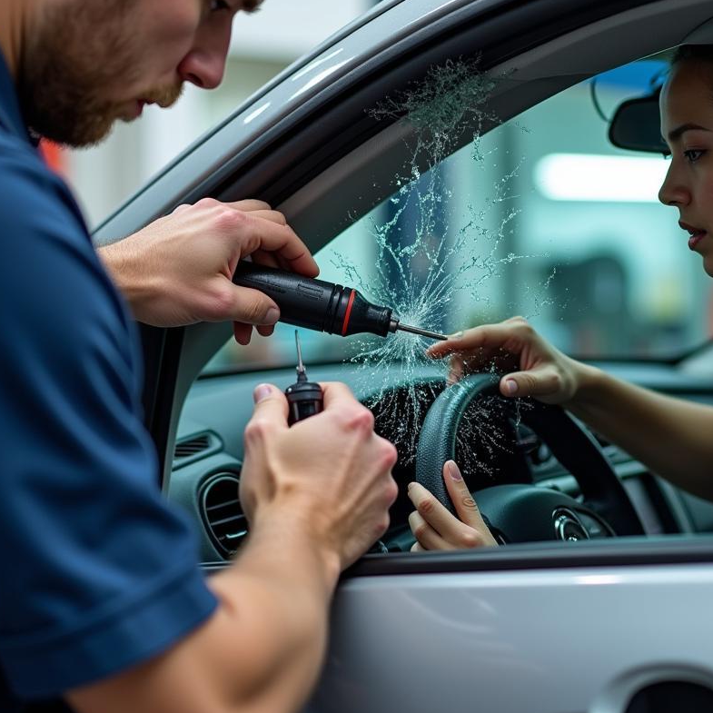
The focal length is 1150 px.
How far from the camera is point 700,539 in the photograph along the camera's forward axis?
1.09 metres

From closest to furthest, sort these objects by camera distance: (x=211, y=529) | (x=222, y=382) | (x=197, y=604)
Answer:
(x=197, y=604)
(x=211, y=529)
(x=222, y=382)

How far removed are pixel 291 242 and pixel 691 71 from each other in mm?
636

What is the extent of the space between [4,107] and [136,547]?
454 mm

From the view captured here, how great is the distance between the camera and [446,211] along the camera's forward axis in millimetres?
1443

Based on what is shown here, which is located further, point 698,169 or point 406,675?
point 698,169

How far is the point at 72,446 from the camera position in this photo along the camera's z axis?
87cm

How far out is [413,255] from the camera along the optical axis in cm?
147

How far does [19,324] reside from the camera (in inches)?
33.9

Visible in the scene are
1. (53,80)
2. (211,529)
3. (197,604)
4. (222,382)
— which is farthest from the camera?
(222,382)

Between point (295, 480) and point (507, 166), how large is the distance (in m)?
0.54

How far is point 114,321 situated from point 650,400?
58.5 inches

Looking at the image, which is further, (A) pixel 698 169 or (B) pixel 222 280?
(A) pixel 698 169

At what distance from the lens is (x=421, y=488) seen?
1462 millimetres

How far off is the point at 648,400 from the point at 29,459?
1.56 metres

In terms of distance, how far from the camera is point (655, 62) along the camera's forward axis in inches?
61.1

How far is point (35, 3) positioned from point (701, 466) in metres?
1.61

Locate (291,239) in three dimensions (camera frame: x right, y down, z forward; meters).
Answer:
(-0.08, -0.15, 1.43)

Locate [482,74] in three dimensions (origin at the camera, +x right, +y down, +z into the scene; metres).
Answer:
(0.15, -0.33, 1.34)

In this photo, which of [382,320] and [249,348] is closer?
[382,320]

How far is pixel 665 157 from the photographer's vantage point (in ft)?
5.49

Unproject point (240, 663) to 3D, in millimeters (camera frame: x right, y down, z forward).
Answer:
(-92, 244, 922)

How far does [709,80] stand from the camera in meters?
1.63
